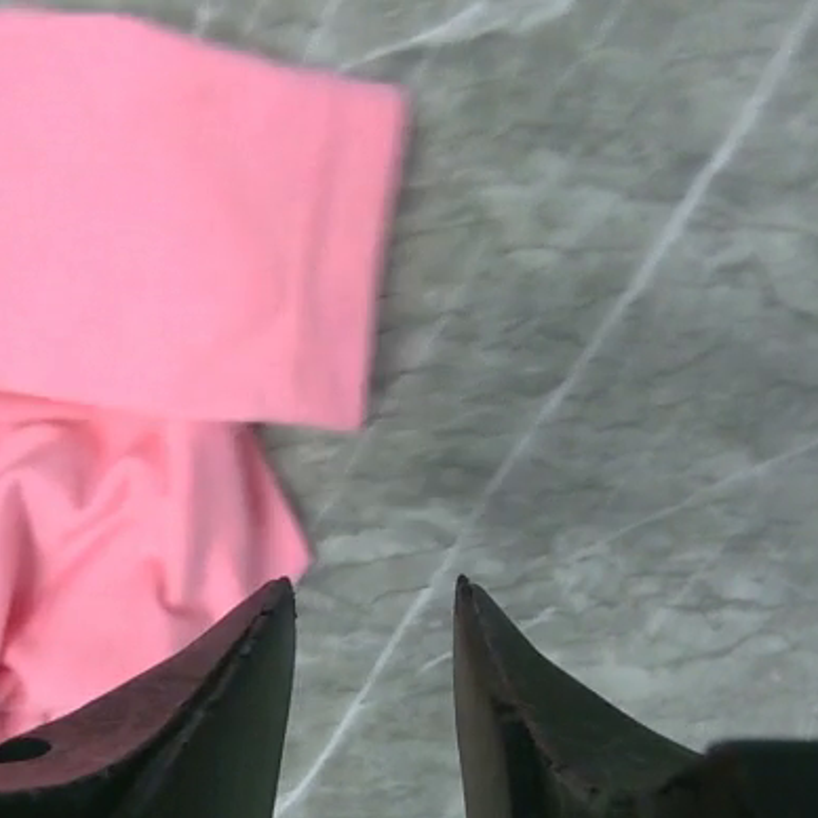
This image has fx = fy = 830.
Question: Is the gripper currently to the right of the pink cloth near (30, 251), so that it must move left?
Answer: yes

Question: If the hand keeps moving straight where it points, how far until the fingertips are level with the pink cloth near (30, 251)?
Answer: Roughly 8.3 cm ahead of the tips.

